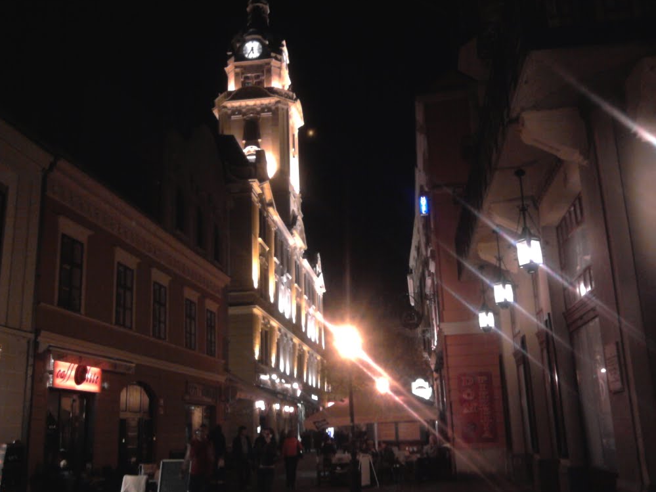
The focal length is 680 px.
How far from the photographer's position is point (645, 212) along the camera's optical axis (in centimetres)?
830

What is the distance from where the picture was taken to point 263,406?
37.6 metres

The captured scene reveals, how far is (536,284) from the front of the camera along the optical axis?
48.8ft

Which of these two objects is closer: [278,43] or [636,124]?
[636,124]

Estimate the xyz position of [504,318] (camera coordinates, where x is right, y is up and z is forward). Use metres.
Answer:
(5.31, -2.19, 20.39)

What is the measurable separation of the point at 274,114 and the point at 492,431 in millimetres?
39245

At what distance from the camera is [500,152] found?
11.1 meters

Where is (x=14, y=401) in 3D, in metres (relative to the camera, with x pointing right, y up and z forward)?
(-6.34, -3.13, 13.75)

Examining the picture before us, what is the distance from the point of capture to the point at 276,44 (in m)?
62.8

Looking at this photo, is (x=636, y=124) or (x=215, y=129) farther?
(x=215, y=129)

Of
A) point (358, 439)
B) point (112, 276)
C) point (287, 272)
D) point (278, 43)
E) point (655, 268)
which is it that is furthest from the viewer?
point (278, 43)

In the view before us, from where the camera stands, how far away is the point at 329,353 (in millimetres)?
70275

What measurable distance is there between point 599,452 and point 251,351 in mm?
27647

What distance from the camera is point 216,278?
27.3 metres

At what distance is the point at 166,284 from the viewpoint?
22191 millimetres

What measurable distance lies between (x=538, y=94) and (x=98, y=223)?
12680mm

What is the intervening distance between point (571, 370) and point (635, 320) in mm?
5174

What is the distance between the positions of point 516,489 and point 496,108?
1078 centimetres

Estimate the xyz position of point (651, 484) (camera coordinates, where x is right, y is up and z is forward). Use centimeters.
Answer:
(368, -271, 770)

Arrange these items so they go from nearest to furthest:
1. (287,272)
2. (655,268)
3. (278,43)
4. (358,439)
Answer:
(655,268) < (358,439) < (287,272) < (278,43)

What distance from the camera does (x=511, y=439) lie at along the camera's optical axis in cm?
2106

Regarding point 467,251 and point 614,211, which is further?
point 467,251

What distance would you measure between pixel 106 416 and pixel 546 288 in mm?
11337
